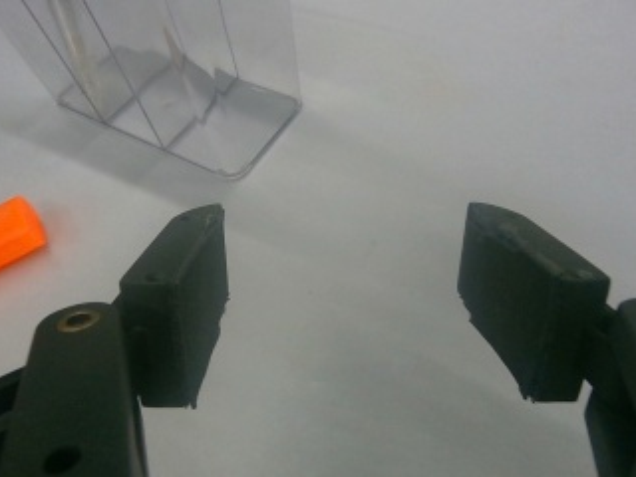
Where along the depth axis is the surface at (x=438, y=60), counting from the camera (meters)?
0.23 meters
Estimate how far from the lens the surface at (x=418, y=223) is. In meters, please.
0.18 meters
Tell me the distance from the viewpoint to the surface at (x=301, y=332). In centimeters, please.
15 centimeters
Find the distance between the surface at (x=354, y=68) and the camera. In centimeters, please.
23 centimeters
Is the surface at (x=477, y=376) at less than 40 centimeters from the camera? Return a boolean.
True
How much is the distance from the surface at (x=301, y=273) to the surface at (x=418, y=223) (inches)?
2 inches
